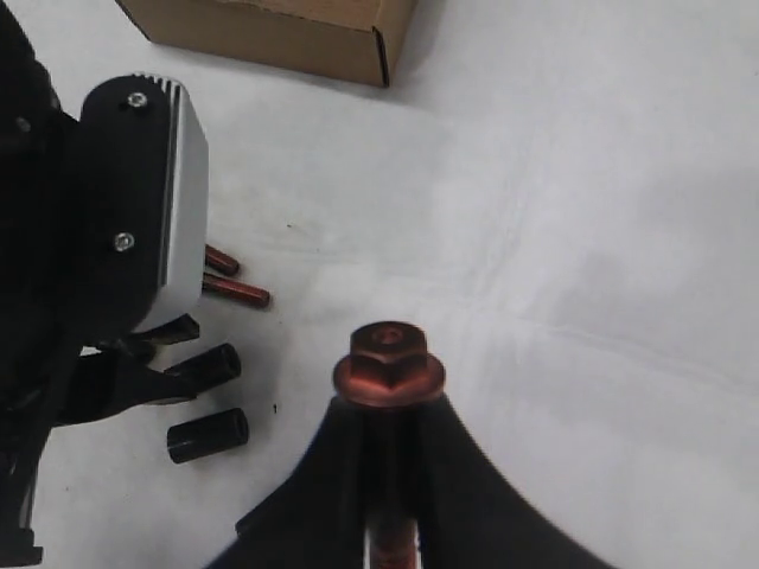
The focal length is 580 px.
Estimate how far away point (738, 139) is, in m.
0.286
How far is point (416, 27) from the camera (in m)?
0.321
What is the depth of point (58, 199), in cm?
15.9
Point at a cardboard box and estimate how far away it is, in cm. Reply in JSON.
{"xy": [274, 29], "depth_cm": 28.9}
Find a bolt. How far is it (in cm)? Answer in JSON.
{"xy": [390, 362], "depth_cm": 9.6}
